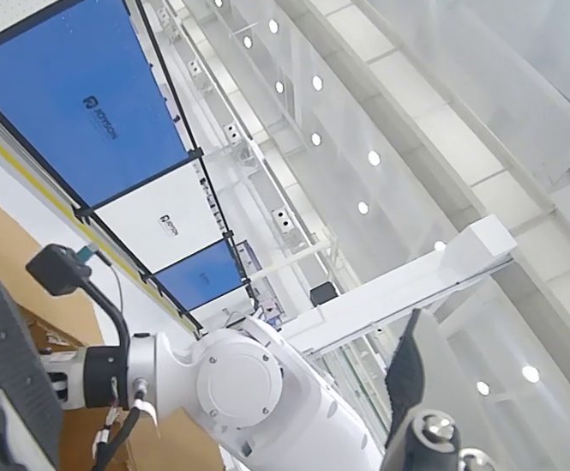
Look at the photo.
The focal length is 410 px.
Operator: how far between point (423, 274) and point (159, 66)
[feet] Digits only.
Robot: 18.3
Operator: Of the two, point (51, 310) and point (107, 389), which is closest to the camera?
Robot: point (107, 389)
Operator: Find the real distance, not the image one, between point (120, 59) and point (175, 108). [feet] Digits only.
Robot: 1.8
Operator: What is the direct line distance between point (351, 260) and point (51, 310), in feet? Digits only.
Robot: 27.7
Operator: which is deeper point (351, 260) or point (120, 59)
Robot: point (351, 260)
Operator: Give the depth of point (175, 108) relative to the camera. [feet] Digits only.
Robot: 9.5
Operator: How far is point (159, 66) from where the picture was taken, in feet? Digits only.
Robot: 8.6
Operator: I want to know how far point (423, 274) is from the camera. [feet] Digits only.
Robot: 23.0
